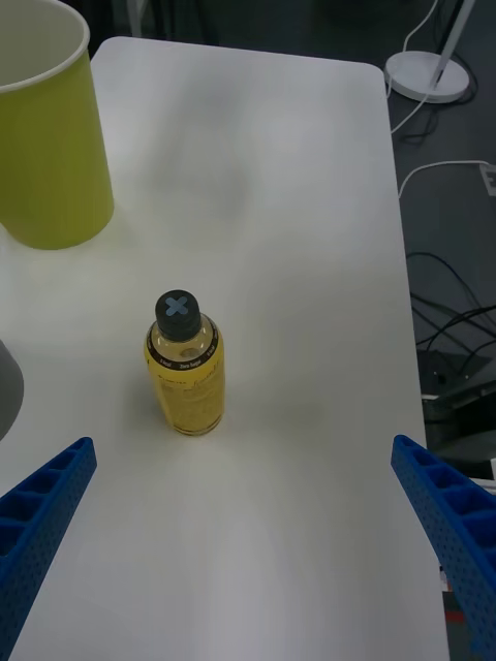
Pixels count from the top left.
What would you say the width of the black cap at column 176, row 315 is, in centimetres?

~2.9 cm

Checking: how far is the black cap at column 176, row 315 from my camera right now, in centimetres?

~27.2 cm

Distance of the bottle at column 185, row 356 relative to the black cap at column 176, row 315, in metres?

~0.038 m

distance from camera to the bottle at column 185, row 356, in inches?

~11.7 in

